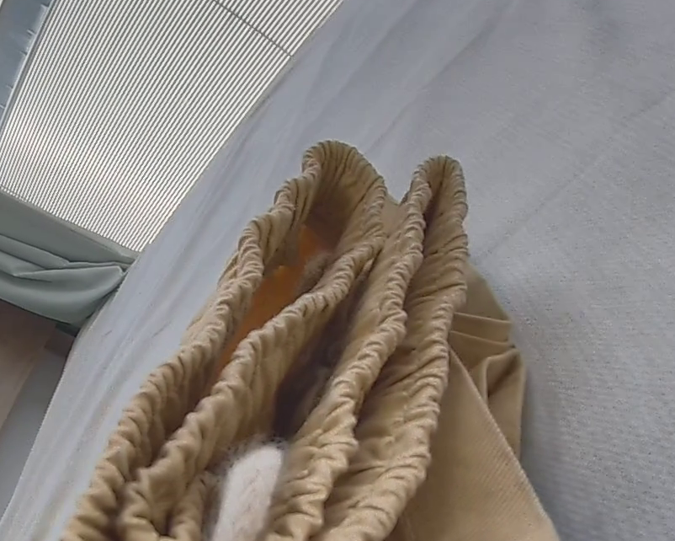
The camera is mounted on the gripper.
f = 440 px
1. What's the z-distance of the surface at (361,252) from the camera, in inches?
I'd estimate 4.2 in.
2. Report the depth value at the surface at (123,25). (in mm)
The depth is 854 mm.
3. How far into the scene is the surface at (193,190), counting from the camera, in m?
The depth is 0.941 m.
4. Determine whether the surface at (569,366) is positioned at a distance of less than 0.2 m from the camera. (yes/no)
Yes.
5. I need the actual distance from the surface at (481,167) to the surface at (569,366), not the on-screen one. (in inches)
Just about 4.1 in.
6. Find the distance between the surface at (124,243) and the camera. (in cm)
109.9 cm.
